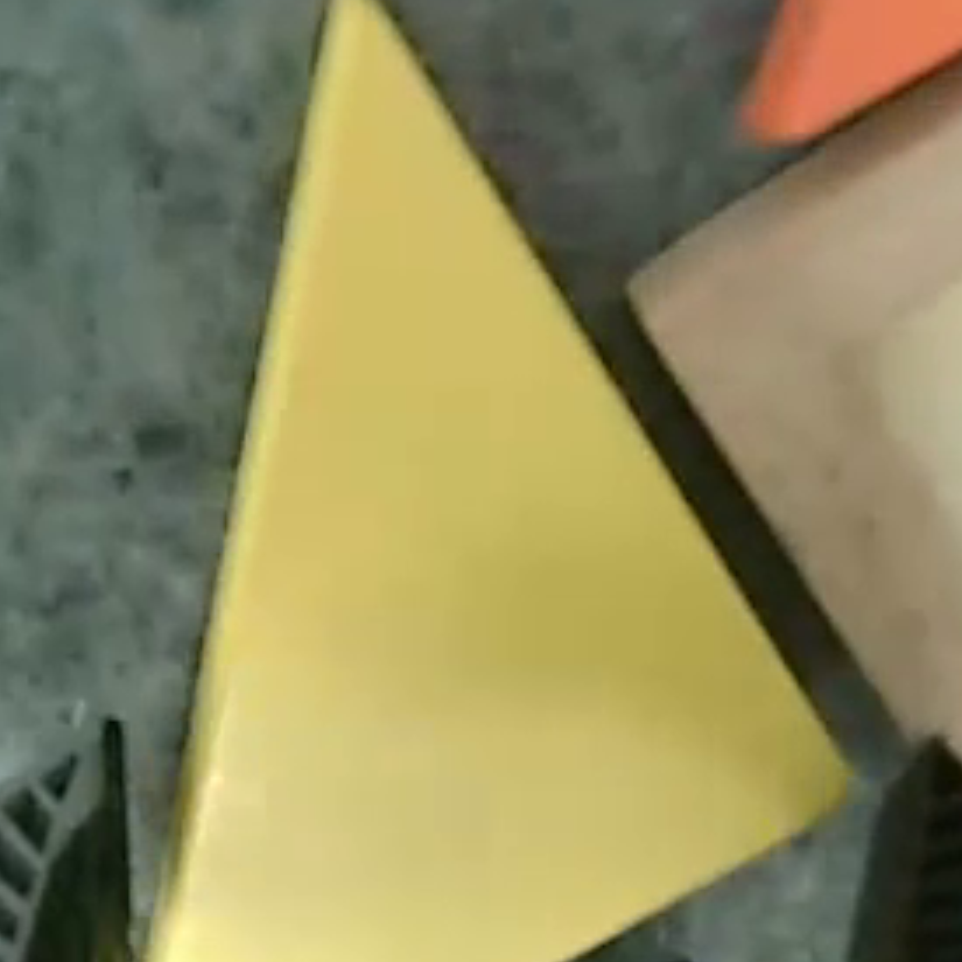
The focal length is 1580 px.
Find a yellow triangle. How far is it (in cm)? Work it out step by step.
Position in the image: (505, 718)
Edge pixels: (221, 586), (802, 697)
Size in pixels = sqrt((802 - 221)**2 + (697 - 586)**2) = 592 px
Physical size ~ 4.5 cm
Distance from the camera = focal length * physical size / size in pixels = 1580 * 4.5 / 592 = 12.0 cm
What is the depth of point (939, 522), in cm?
11.7
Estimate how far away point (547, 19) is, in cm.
10.5
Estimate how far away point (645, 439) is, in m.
0.113
